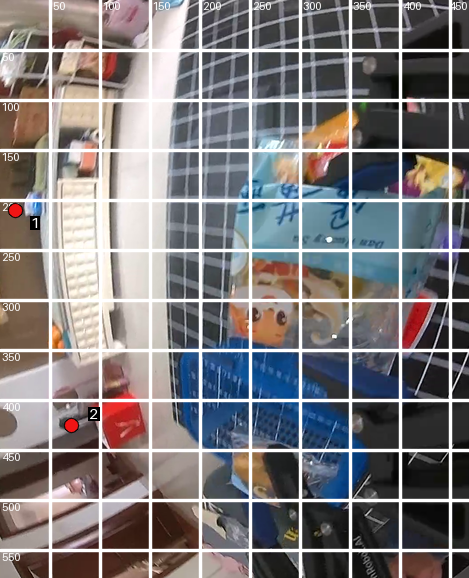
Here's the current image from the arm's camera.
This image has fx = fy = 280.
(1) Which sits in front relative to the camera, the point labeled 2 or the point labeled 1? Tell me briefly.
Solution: The point labeled 1 is nearer.
